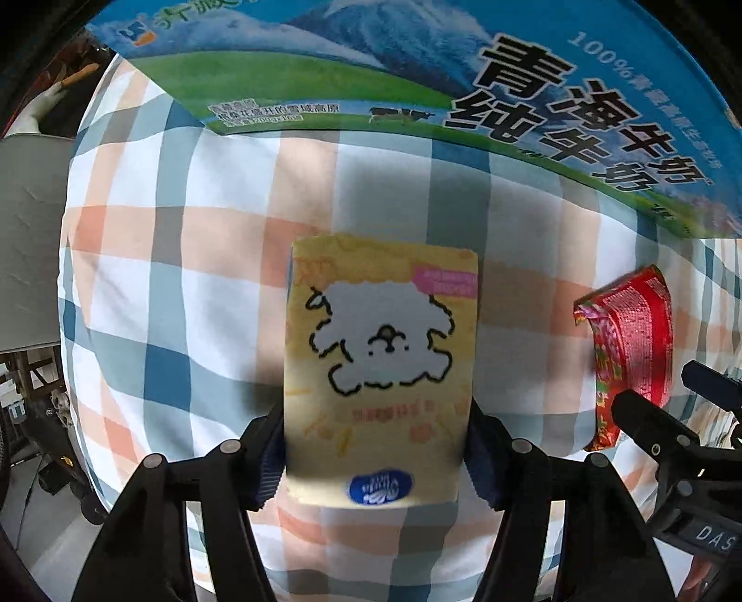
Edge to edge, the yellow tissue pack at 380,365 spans 6 centimeters.
